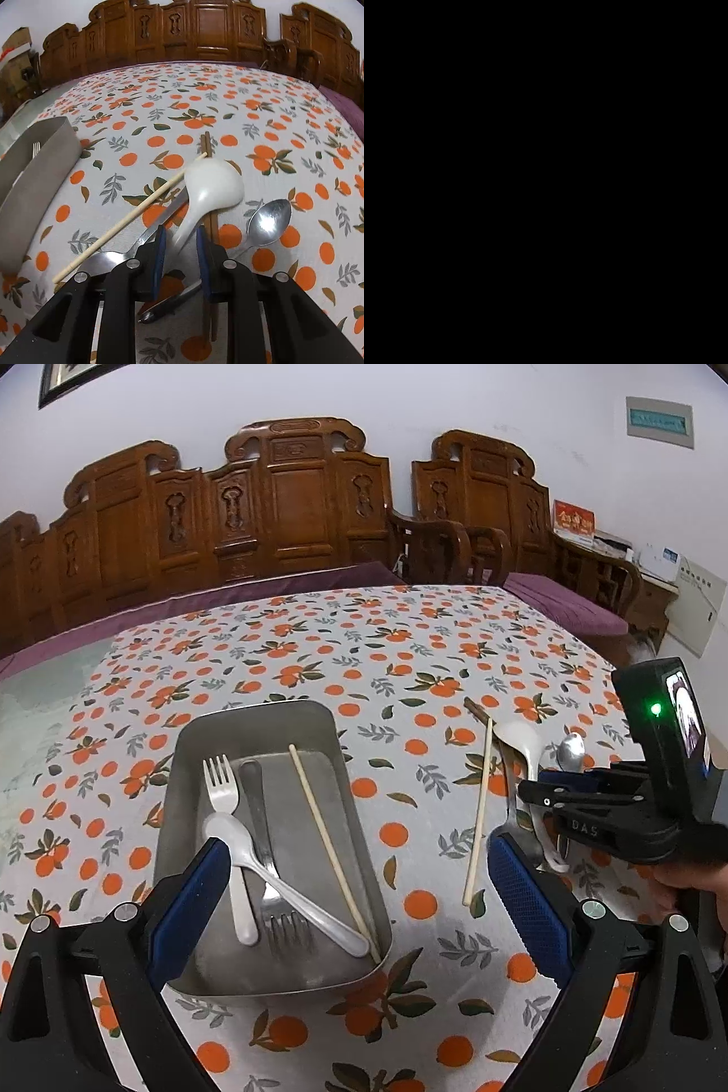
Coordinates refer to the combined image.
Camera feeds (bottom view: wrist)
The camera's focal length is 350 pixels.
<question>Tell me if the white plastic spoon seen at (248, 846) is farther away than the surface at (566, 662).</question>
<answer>no</answer>
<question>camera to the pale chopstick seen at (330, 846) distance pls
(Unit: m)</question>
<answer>0.227</answer>
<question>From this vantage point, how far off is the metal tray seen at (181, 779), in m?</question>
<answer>0.228</answer>
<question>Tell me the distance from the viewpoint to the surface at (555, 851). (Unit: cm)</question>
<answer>22.3</answer>
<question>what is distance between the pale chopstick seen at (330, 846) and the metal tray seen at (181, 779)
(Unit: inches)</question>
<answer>4.7</answer>
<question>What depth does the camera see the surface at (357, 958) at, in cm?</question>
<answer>17.1</answer>
